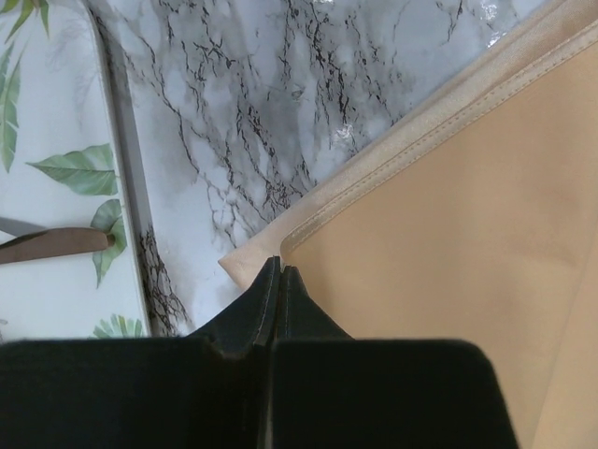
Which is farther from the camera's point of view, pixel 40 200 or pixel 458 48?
pixel 40 200

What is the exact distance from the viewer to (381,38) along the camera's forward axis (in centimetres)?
18.2

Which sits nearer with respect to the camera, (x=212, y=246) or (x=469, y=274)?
(x=469, y=274)

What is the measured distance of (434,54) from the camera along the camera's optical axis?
17.8 cm

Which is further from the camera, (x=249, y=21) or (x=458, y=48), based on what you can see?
(x=249, y=21)

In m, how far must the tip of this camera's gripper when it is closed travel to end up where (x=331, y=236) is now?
0.054

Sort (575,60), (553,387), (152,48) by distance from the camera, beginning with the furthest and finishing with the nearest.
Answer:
(152,48)
(553,387)
(575,60)

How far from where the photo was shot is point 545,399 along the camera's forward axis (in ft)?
0.601

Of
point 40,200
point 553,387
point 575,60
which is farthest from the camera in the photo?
point 40,200

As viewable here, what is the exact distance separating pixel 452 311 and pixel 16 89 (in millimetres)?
289

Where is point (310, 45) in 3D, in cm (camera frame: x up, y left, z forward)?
(9.6, -0.5, 19.0)

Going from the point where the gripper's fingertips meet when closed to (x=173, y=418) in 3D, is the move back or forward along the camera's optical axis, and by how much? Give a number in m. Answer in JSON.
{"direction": "back", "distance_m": 0.114}

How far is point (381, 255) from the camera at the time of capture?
0.192 metres

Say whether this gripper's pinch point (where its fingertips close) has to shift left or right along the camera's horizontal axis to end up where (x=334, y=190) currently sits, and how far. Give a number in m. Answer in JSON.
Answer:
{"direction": "right", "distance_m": 0.024}

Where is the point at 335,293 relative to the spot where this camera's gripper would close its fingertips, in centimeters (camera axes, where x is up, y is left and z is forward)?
(-1.6, -2.5, 4.9)

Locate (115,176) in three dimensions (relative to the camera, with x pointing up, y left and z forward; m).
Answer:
(0.032, 0.112, 0.218)

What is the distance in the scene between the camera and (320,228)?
19.7 centimetres

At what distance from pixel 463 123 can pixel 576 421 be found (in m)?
0.157

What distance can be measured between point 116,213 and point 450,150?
0.629ft

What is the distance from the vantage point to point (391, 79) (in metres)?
0.184

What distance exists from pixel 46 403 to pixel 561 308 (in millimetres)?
208

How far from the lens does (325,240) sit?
0.645 ft

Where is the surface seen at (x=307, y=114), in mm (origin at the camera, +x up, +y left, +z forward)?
(61, -3, 195)

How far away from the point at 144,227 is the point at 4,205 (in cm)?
9.9

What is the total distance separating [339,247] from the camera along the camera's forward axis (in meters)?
0.196

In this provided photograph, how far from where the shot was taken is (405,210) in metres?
0.185

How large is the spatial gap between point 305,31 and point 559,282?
0.585ft
